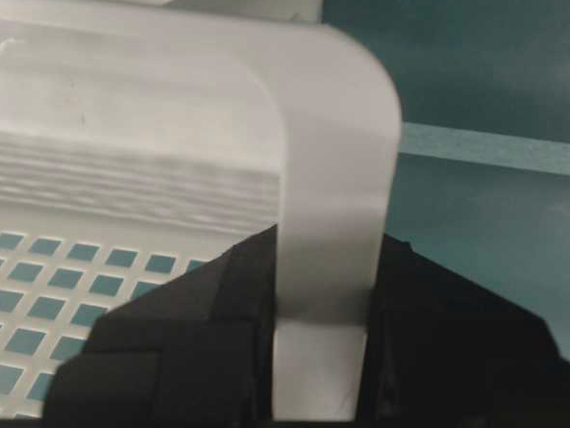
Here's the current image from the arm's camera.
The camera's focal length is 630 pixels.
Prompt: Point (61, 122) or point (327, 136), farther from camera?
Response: My answer is point (61, 122).

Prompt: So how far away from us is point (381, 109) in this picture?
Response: The depth is 10.0 cm.

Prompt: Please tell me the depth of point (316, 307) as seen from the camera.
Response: About 12.1 cm from the camera.

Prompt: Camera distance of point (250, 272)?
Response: Its depth is about 11.4 cm.

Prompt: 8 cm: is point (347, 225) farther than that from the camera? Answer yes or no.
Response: Yes

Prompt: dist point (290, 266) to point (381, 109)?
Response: Looks like 3.4 cm.

